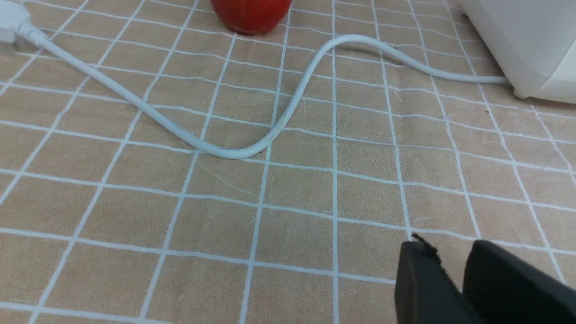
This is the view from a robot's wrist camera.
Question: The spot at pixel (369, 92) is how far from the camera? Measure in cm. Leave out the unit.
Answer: 34.3

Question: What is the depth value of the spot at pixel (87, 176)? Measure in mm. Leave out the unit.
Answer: 221

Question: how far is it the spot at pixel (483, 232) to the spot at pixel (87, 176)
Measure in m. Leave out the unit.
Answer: 0.239

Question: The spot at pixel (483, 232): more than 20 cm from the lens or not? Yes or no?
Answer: yes

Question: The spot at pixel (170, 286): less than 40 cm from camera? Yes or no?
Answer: yes

